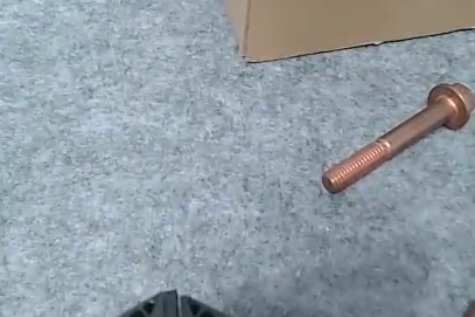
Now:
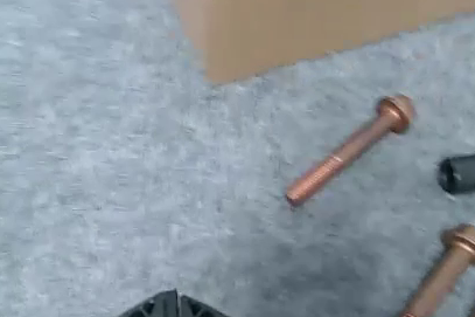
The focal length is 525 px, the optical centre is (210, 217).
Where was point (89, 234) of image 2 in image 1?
[92, 199]
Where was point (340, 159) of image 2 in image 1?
[388, 144]
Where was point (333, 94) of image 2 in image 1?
[380, 83]
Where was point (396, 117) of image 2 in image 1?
[452, 107]
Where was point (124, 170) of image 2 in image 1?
[141, 136]
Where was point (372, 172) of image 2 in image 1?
[424, 166]
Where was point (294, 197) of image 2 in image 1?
[333, 180]
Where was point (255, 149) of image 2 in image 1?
[290, 129]
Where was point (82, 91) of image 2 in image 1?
[103, 54]
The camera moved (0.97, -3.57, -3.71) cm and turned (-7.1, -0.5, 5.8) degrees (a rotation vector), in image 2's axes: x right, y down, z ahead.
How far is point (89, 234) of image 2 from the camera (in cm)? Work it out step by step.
In image 1: (92, 199)
Lens distortion: small
With the camera's turn undone = (92, 199) rotated by (7.1, 0.5, -5.8) degrees = (91, 145)
Disparity in y = 145 − 234 = -89 px
Pixels from centre = 145 − 217 = -72 px
Depth = (focal length × move down − pixels from centre × move ahead) ÷ disparity = (525 × (-3.57) − (-72) × (-3.71)) ÷ (-89) = (-1874.25 − 267.12) ÷ (-89) = -2141.37 ÷ (-89) = 24.1 cm
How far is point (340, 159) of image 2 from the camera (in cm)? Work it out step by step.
In image 1: (388, 144)
Lens distortion: small
With the camera's turn undone = (388, 144) rotated by (7.1, 0.5, -5.8) degrees = (386, 57)
Disparity in y = 57 − 159 = -102 px
Pixels from centre = 57 − 217 = -160 px
Depth = (focal length × move down − pixels from centre × move ahead) ÷ disparity = (525 × (-3.57) − (-160) × (-3.71)) ÷ (-102) = (-1874.25 − 593.6) ÷ (-102) = -2467.85 ÷ (-102) = 24.2 cm
